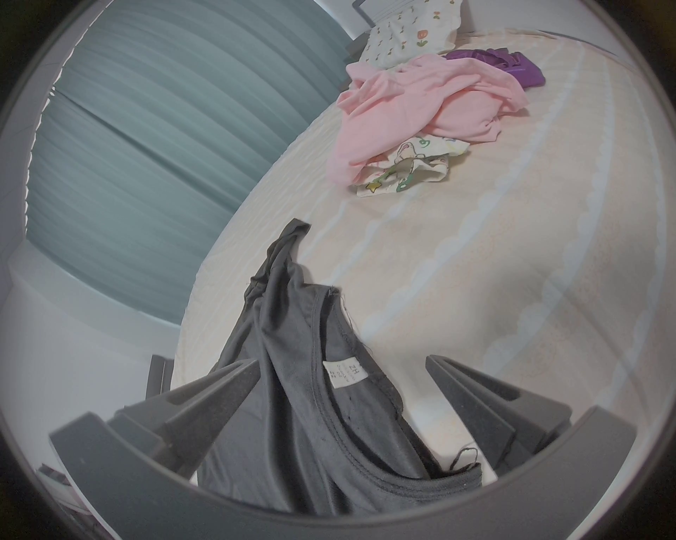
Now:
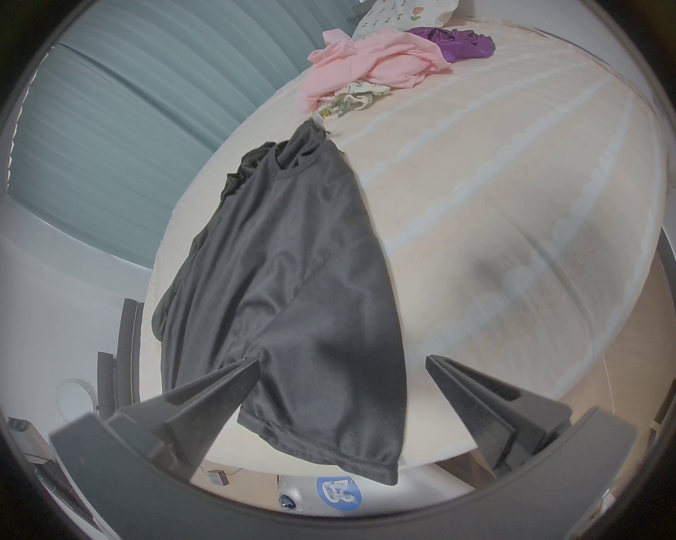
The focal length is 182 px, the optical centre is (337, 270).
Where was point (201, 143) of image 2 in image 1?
[215, 202]
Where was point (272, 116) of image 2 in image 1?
[289, 178]
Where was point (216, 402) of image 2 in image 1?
on the gripper
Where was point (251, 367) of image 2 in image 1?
on the gripper
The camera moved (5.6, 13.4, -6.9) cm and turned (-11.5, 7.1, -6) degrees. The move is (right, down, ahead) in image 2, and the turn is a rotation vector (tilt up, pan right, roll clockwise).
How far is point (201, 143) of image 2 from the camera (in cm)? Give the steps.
Same point in image 1: (215, 202)
Lens distortion: too large to triangulate
Depth ≈ 102.1 cm
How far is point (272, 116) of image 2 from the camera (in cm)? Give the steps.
Same point in image 1: (289, 178)
Lens distortion: too large to triangulate
Depth ≈ 47.4 cm
